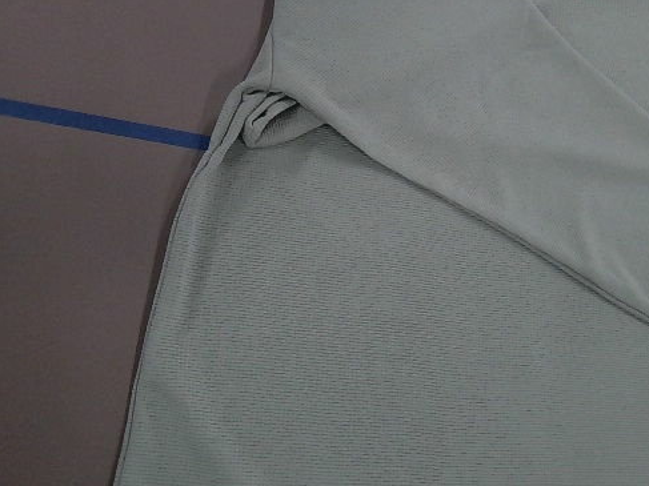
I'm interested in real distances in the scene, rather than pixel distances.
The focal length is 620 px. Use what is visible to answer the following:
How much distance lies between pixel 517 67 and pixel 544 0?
68 millimetres

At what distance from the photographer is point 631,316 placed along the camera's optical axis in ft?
1.355

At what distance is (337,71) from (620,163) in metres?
0.215

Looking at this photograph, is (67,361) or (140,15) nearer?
(67,361)

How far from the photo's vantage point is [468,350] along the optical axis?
0.383 m

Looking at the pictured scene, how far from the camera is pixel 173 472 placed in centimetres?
33.6

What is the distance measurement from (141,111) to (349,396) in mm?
209

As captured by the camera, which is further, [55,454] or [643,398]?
[643,398]

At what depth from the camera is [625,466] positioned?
389 mm

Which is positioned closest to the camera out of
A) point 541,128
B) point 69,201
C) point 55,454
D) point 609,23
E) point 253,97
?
point 55,454

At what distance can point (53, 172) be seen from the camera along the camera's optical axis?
14.04 inches

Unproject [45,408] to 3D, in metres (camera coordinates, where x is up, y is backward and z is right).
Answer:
(-0.085, -0.332, -0.143)

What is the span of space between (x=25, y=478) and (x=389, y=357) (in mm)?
201

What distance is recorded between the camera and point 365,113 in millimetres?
399

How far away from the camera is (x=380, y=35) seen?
0.416 m

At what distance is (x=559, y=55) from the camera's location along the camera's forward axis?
44.6 centimetres

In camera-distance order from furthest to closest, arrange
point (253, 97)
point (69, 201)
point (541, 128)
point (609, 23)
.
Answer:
point (609, 23), point (541, 128), point (253, 97), point (69, 201)

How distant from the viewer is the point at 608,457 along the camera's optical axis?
38.8cm

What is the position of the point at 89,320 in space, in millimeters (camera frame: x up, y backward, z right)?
(-42, -344, -126)

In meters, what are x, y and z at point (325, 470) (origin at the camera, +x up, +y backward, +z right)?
(-0.128, -0.352, 0.001)

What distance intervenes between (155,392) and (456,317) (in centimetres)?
18.2

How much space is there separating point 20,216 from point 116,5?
14.2 cm

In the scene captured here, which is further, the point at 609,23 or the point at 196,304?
the point at 609,23
